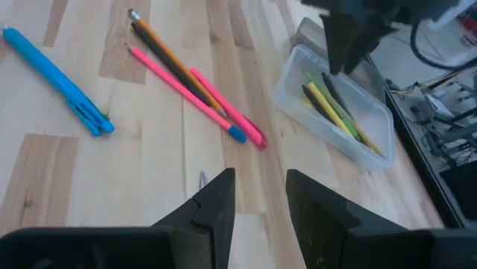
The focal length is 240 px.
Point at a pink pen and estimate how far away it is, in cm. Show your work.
Position in the image: (226, 104)
Opposite edges: (191, 68), (265, 145)
Apparent size = sqrt((265 - 191)^2 + (145 - 68)^2) = 107 px
Physical size ≈ 13.6 cm
Distance = focal length * physical size / apparent size = 240 * 13.6 / 107 = 30.5 cm
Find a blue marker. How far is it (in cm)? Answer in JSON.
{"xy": [55, 71], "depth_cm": 22.1}
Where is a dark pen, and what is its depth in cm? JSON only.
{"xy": [163, 57], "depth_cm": 29.8}
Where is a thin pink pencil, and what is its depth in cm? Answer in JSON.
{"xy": [168, 75], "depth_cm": 28.6}
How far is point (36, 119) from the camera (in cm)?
20.6
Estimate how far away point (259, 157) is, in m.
0.298
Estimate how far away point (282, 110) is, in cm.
35.8
